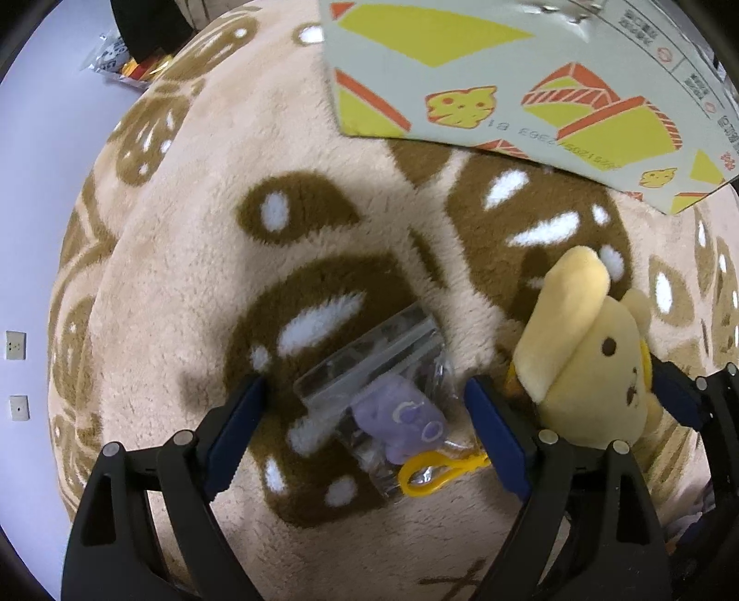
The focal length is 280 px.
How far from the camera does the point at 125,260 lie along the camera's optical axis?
0.12 metres

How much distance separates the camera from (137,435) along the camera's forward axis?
0.362ft

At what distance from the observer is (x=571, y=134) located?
84mm

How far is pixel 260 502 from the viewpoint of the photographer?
0.10 meters

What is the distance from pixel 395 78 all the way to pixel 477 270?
0.08 meters

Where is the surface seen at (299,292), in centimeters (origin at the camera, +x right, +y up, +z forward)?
(-2.7, 0.3, 11.2)

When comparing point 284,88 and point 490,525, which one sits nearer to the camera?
point 490,525

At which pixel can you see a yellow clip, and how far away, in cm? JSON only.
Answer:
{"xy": [457, 465], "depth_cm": 10.4}

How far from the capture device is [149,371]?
11.5 cm

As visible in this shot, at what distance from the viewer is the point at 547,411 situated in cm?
8.2

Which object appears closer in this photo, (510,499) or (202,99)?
(510,499)

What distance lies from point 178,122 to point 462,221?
0.21 meters

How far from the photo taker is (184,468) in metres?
0.05

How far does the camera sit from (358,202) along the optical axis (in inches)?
4.47

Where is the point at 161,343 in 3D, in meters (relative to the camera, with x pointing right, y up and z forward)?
(-0.102, -0.021, 0.116)

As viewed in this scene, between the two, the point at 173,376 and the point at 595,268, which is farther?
the point at 173,376

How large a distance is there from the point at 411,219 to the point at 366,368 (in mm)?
63

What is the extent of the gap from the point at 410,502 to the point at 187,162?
21.6 cm
